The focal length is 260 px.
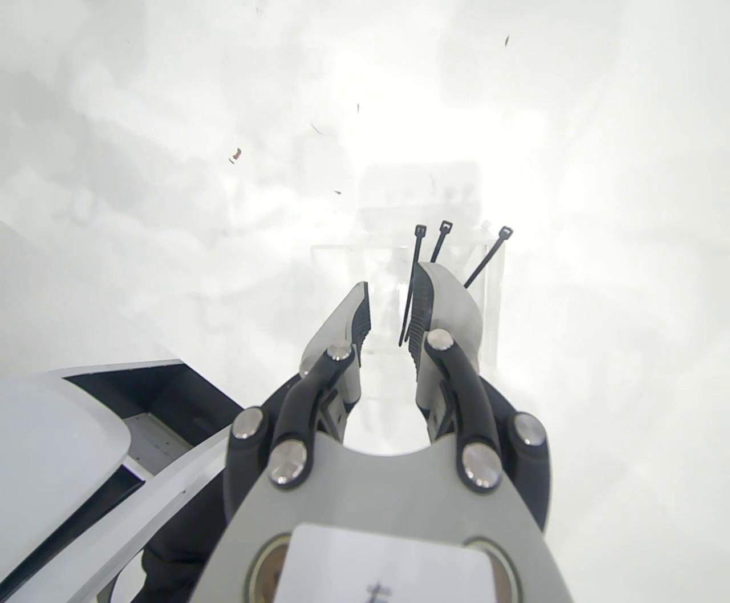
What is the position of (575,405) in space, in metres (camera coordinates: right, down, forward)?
(0.120, 0.078, 0.162)

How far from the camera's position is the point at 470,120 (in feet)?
0.43

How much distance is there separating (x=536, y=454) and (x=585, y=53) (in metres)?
0.16

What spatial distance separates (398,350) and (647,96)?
0.602 ft

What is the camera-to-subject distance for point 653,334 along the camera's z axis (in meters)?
0.14

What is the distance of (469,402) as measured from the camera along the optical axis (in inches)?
2.59

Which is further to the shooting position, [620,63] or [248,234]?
[248,234]

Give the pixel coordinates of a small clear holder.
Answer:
(365,246)

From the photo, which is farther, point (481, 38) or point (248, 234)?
point (248, 234)

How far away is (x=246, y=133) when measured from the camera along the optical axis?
6.48 inches

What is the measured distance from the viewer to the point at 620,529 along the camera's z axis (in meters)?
0.18

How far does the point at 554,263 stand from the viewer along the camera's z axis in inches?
5.56

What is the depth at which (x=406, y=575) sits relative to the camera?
4.4cm

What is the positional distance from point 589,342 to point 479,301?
2.62 inches

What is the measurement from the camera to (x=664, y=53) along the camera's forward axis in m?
0.11

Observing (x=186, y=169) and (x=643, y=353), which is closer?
(x=643, y=353)

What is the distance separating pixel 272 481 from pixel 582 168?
17.2 centimetres

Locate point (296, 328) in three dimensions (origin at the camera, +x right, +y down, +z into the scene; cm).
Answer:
(-7.2, 3.6, 20.2)
